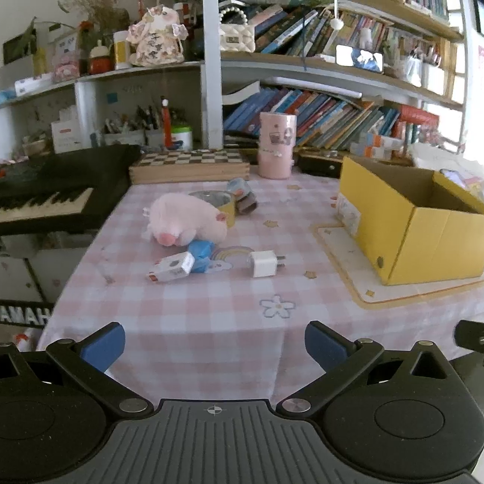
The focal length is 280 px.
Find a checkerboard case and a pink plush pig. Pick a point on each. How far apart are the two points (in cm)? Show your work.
Checkerboard case: pixel (203, 165), depth ~ 63.4 cm
Pink plush pig: pixel (180, 219), depth ~ 36.0 cm
Difference across the image ~ 16.7 cm
Depth difference = 63.4 - 36.0 = 27.4 cm
Distance = sqrt(difference across the image**2 + depth difference**2) = sqrt(16.7**2 + 27.4**2) = 32.1 cm
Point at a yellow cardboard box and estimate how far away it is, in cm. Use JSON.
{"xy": [418, 227], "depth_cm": 27.3}
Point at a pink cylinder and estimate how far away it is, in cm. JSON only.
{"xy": [277, 128], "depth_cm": 59.9}
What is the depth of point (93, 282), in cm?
34.8
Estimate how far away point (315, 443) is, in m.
0.05
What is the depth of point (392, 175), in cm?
44.8
